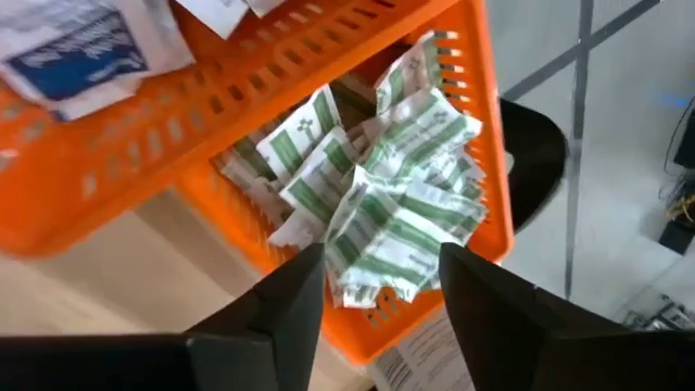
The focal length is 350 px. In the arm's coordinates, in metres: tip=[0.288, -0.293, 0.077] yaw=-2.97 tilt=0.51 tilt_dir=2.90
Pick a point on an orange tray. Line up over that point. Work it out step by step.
Orange tray: at (384, 21)
Spot straight below the gripper: (337, 202)
Error right in the picture ≈ 0.012 m
Error up in the picture ≈ 0.063 m
Picture right, in the arm's axes = (cos(yaw), sin(yaw)) = (cos(-2.97), sin(-2.97)) = (-0.985, -0.171)
Picture up, in the arm's axes = (-sin(yaw), cos(yaw)) = (0.171, -0.985)
Move = error right × picture right + error up × picture up = 0.012 × (-0.985, -0.171) + 0.063 × (0.171, -0.985) = (-0.001, -0.064) m
Target = tip + move = (0.288, -0.293) + (-0.001, -0.064) = (0.287, -0.357) m
Length of the move = √((-0.001)² + (-0.064)²) = 0.064 m
Lined up before moving (within 0.02 m)? 0.064 ≥ 0.02, so no
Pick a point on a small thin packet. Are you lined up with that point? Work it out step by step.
Small thin packet: at (290, 141)
Spot straight below the gripper: (337, 202)
Error right in the picture ≈ -0.015 m
Error up in the picture ≈ 0.026 m
Picture right, in the arm's axes = (cos(yaw), sin(yaw)) = (cos(-2.97), sin(-2.97)) = (-0.985, -0.171)
Picture up, in the arm's axes = (-sin(yaw), cos(yaw)) = (0.171, -0.985)
Move = error right × picture right + error up × picture up = -0.015 × (-0.985, -0.171) + 0.026 × (0.171, -0.985) = (0.019, -0.023) m
Target = tip + move = (0.288, -0.293) + (0.019, -0.023) = (0.307, -0.316) m
Length of the move = √(0.019² + (-0.023)²) = 0.030 m
Lined up (within 0.02 m)? 0.030 ≥ 0.02, so no
